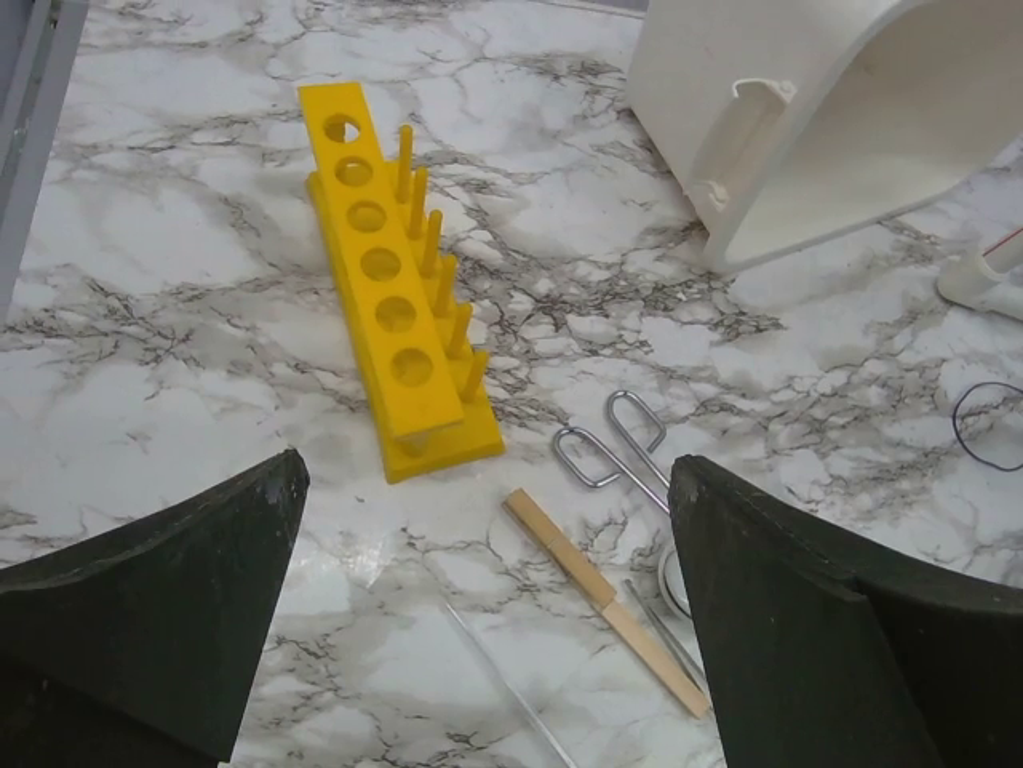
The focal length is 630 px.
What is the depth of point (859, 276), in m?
0.540
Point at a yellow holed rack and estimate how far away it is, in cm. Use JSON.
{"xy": [421, 367], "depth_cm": 33.5}
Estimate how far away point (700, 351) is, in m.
0.479
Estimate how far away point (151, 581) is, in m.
0.087
